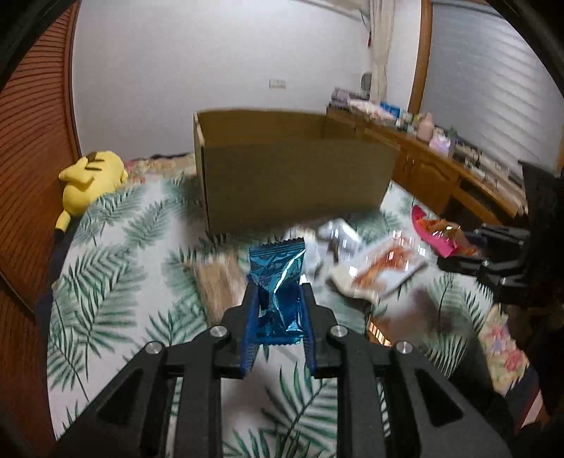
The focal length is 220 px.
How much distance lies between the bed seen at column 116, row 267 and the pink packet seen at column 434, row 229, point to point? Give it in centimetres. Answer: 34.3
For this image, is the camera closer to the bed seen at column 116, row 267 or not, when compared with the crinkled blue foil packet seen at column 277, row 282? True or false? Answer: False.
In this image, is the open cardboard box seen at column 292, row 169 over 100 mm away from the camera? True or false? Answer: True.
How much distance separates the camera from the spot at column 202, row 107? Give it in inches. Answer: 62.0
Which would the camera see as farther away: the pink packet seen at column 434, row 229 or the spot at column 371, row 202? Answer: spot at column 371, row 202
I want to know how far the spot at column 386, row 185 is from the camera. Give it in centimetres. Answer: 34.4
